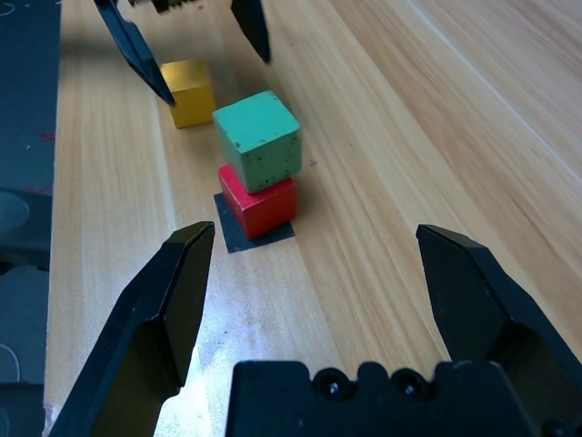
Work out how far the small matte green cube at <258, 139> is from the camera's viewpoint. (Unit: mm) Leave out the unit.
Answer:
204
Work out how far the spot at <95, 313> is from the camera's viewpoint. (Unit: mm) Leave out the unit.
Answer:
231
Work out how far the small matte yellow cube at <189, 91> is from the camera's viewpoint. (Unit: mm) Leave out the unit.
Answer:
297
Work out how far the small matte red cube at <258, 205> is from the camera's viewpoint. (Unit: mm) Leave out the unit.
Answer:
231
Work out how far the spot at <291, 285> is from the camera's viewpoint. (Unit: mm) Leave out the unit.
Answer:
238
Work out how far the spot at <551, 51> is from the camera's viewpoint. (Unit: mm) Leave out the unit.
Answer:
367
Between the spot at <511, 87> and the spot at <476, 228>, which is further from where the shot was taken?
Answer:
spot at <511, 87>
